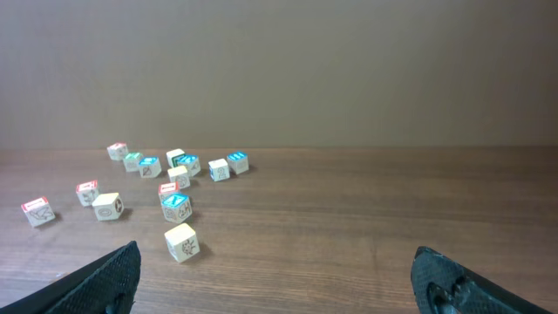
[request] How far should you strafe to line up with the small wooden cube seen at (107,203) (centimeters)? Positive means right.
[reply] -25.8
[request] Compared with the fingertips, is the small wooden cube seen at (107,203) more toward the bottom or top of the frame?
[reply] top
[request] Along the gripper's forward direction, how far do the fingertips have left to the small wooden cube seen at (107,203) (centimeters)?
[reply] 28.4
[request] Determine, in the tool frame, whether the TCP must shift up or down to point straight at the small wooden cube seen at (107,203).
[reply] down
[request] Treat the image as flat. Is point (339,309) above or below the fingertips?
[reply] below
